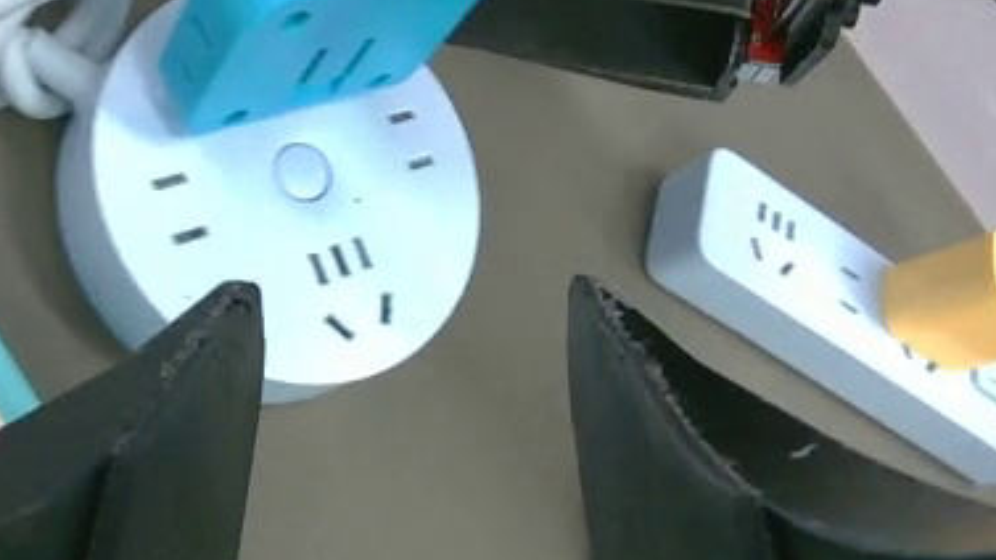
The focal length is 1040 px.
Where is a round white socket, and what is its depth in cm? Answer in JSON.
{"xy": [342, 207], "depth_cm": 24.7}
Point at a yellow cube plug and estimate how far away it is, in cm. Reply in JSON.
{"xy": [986, 299], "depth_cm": 31.2}
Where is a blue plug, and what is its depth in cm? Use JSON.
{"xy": [294, 22], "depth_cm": 20.1}
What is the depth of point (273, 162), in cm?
24.1
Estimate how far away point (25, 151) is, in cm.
24.3
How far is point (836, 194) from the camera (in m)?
0.399
